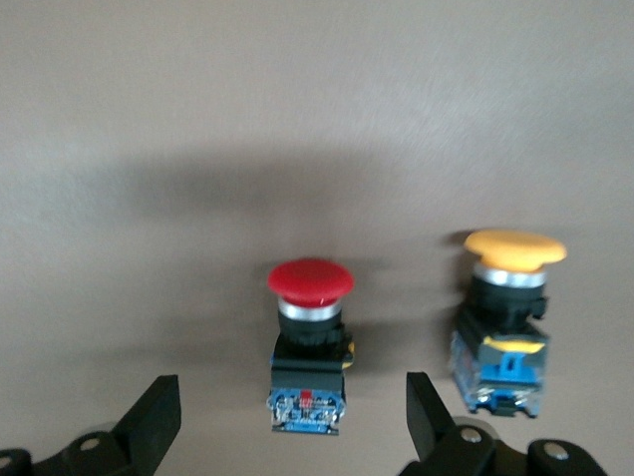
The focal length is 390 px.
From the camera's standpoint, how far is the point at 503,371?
160 mm

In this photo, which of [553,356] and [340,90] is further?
[553,356]

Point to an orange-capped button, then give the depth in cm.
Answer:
(504,318), 16.1 cm

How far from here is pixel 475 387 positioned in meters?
0.17

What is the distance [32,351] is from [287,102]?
0.19 metres

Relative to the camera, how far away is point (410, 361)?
199 millimetres

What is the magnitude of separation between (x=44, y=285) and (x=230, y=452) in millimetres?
135

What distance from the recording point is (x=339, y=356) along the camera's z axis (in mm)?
174

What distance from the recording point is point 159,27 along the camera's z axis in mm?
170

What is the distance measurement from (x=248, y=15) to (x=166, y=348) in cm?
16.7

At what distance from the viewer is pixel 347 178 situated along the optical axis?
0.18 m

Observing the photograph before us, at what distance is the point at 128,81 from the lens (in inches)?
6.90

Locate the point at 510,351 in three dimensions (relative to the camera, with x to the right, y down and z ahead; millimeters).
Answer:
(80, 47, 158)

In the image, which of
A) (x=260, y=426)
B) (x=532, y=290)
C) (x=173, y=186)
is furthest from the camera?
(x=260, y=426)

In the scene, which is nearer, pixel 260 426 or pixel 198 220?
pixel 198 220

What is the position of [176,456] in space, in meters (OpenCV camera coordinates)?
(-0.080, 0.125, 0.218)

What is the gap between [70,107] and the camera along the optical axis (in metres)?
0.18

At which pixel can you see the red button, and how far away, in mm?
[309, 343], 172 mm

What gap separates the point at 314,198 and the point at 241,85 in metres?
0.06
